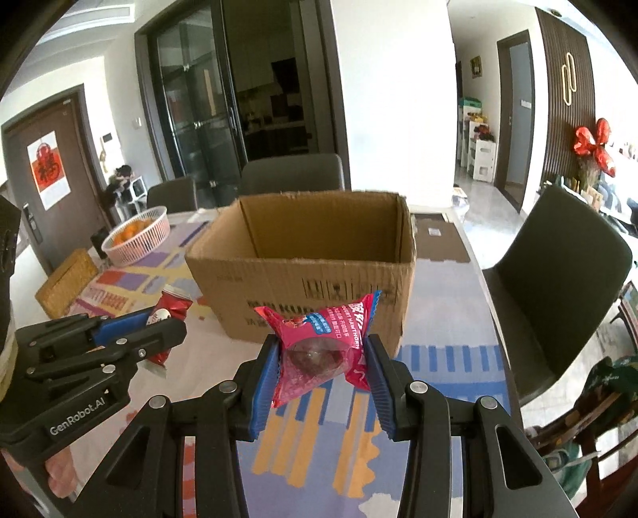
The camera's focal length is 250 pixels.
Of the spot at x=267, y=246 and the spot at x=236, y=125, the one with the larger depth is the spot at x=236, y=125.
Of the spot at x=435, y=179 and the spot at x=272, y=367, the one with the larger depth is the spot at x=435, y=179.
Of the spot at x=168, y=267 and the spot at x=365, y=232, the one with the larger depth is the spot at x=168, y=267.
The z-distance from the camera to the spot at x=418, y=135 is 1.08 m.
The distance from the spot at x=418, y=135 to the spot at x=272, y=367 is 1.36 m.
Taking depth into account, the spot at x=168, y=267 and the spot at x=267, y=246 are 0.31 m apart.
